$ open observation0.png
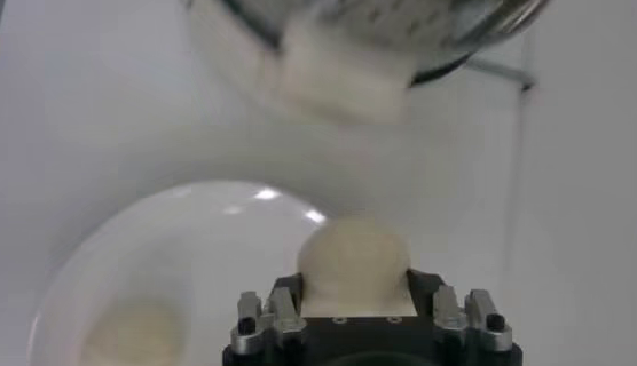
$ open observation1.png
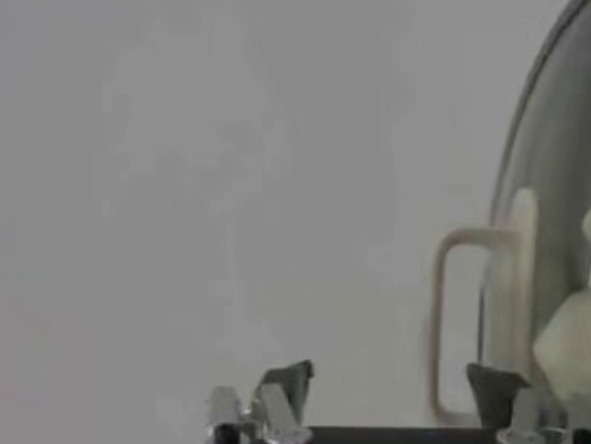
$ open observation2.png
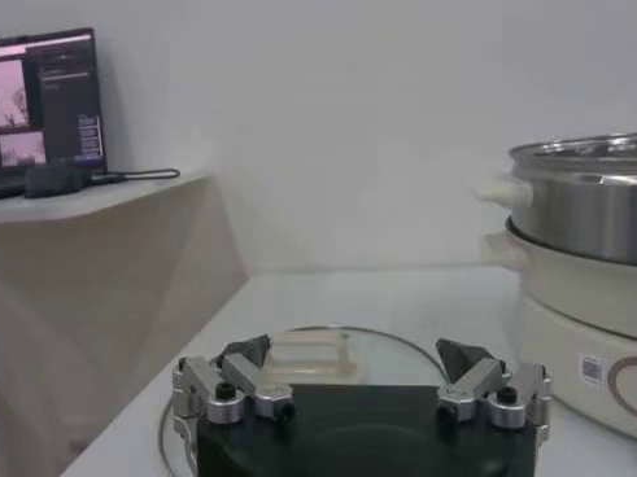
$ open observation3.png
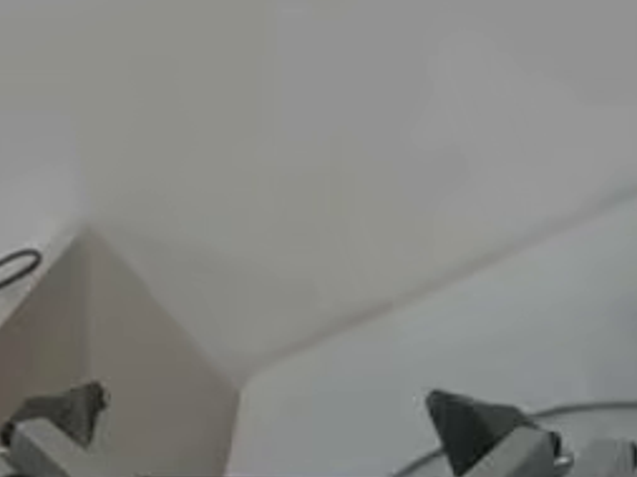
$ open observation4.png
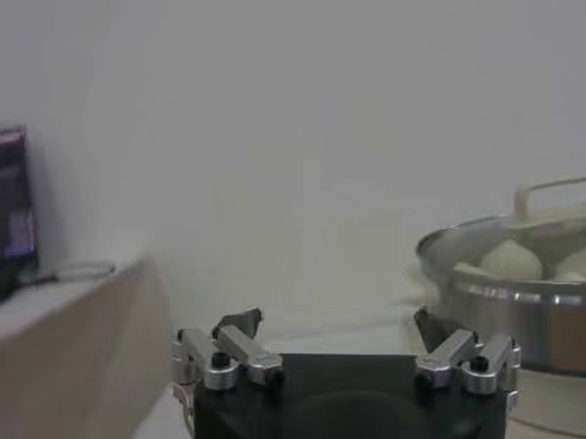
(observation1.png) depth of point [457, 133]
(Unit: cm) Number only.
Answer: 54
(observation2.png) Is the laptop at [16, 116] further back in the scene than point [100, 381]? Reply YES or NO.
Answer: NO
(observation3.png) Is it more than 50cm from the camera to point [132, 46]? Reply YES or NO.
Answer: YES
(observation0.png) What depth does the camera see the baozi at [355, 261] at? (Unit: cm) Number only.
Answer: 22
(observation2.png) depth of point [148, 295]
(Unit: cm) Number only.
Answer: 88
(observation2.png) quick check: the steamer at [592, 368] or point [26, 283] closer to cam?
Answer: steamer at [592, 368]
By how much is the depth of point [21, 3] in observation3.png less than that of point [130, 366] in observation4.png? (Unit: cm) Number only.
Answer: 15
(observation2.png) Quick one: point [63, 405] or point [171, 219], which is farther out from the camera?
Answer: point [63, 405]
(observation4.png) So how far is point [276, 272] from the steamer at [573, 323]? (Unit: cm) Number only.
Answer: 53
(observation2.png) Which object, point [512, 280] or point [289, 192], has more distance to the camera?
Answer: point [289, 192]
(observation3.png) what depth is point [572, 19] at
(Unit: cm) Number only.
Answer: 65
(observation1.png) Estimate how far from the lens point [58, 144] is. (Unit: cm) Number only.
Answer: 57
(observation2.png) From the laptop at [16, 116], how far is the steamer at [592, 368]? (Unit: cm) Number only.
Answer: 95
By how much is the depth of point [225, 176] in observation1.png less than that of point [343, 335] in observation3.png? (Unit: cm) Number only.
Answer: 17
